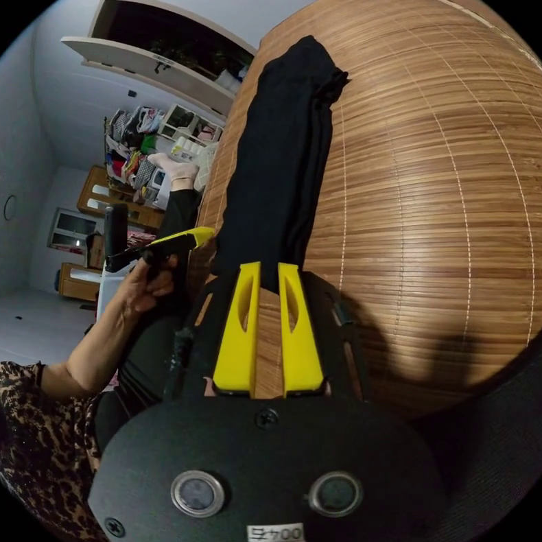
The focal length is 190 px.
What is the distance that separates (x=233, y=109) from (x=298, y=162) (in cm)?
50.6

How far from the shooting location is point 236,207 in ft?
1.035

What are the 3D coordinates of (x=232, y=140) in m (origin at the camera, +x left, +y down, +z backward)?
(0.101, -0.340, -0.431)

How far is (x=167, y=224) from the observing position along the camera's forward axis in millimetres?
573

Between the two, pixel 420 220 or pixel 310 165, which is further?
pixel 310 165

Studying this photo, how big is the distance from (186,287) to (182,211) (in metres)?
0.299

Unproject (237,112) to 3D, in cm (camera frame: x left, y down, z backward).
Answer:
(10.0, -47.6, -46.1)

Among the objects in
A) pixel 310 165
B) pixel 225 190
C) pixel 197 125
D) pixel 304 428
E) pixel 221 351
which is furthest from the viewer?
pixel 197 125

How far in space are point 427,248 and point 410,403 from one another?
13.1cm

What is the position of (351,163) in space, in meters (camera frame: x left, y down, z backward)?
(-0.092, -0.122, -0.188)

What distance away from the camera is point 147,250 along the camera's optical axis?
0.813 ft

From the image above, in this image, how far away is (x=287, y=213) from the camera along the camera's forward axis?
218mm

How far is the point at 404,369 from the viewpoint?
12.4 cm

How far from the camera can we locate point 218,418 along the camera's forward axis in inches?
1.72

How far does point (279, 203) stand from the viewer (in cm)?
23.2

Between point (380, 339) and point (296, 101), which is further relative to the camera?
point (296, 101)

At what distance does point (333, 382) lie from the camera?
5.9 cm

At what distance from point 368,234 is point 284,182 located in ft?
0.415

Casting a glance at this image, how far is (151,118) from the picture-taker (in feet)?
4.909

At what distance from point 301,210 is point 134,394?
1.460ft

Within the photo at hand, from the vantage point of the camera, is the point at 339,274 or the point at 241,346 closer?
the point at 241,346

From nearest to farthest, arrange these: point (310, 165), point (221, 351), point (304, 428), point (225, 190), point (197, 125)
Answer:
point (304, 428) < point (221, 351) < point (310, 165) < point (225, 190) < point (197, 125)

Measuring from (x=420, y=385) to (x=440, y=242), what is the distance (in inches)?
4.66
